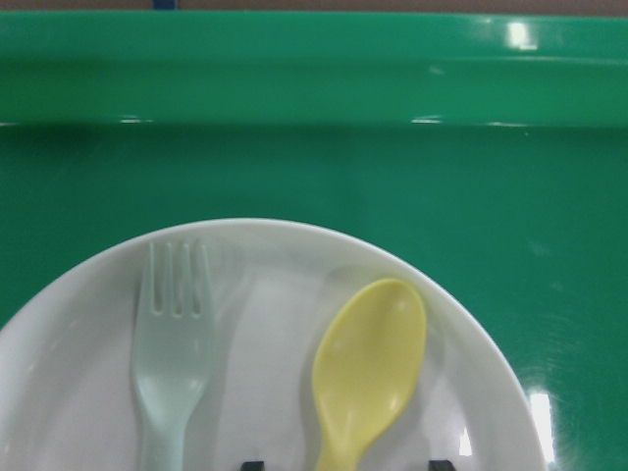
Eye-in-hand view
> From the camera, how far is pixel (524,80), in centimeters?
14.0
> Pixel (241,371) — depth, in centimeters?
15.1
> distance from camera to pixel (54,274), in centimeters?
15.4
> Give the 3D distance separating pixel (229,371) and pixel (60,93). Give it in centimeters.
10.2
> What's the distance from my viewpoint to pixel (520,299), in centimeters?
15.9
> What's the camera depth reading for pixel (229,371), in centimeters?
15.1
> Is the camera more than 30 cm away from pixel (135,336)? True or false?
false
